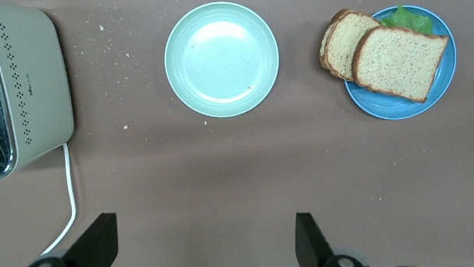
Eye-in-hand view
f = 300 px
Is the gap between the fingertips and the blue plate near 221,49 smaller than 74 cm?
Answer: yep
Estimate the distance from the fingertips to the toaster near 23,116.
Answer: 370 mm
